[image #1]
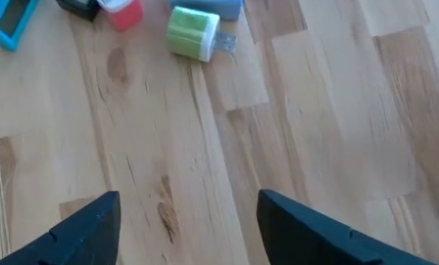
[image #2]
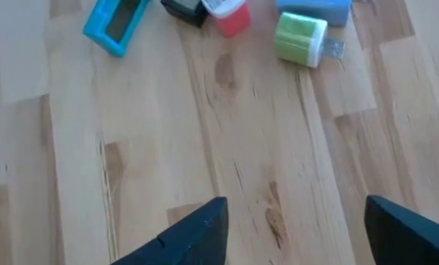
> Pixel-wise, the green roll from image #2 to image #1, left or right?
left
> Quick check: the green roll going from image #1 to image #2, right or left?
right
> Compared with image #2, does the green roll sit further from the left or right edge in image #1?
right
